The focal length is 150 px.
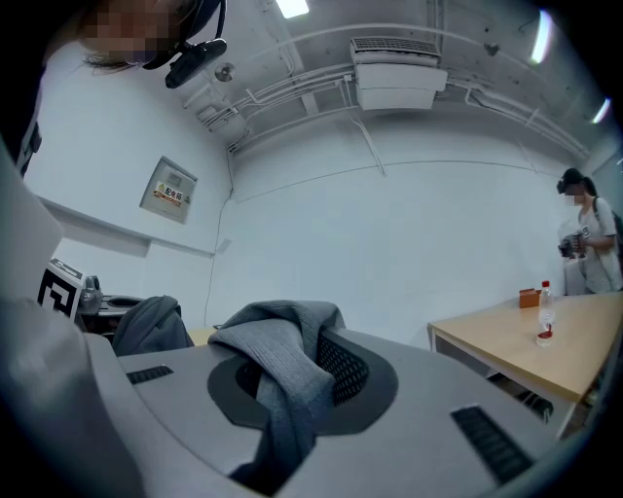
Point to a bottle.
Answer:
(545,316)

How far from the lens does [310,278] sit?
1197 millimetres

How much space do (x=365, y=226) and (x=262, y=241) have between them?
0.969 metres

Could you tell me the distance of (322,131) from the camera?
1.535 m

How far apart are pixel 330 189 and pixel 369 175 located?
39.4cm

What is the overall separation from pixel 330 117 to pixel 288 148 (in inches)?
27.07

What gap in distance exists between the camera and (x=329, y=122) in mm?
1544

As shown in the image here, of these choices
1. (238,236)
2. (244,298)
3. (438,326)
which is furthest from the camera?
(238,236)

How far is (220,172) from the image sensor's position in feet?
5.135

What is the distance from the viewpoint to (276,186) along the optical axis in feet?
4.994

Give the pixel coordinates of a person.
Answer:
(584,243)

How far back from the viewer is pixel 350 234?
1.178 metres

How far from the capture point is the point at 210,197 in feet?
4.675

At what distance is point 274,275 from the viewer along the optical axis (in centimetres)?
129.3

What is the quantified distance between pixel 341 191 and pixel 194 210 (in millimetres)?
1459

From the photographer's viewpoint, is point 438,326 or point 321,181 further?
point 321,181

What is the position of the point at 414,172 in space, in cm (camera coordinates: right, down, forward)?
(97.2, -72.6, 111.7)

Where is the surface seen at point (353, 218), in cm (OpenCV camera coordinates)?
(36.7, -26.8, 120.2)

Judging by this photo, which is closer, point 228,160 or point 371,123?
point 371,123
